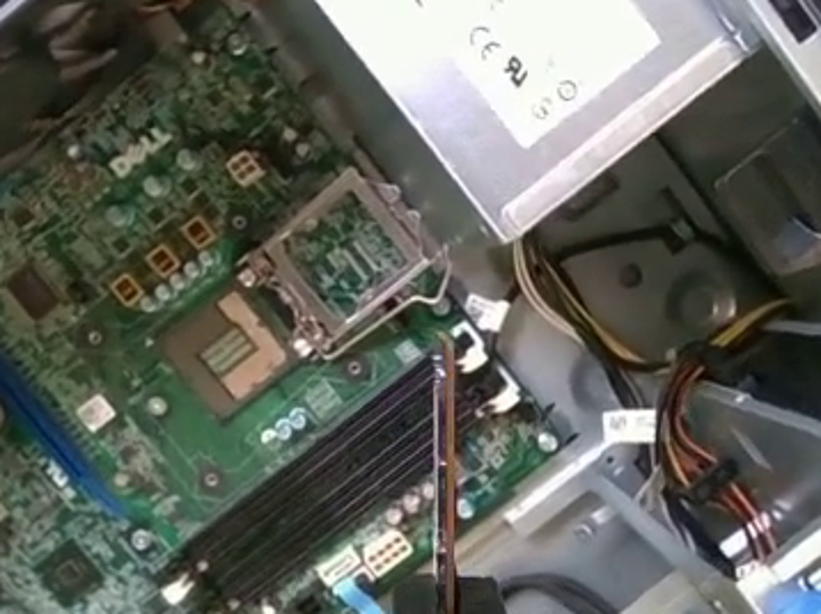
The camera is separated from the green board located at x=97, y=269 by 36.5 cm.
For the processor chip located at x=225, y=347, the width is 4.2 cm.
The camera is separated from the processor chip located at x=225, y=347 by 36.8 cm.
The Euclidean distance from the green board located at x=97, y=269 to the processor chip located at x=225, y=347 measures 6.0 cm.
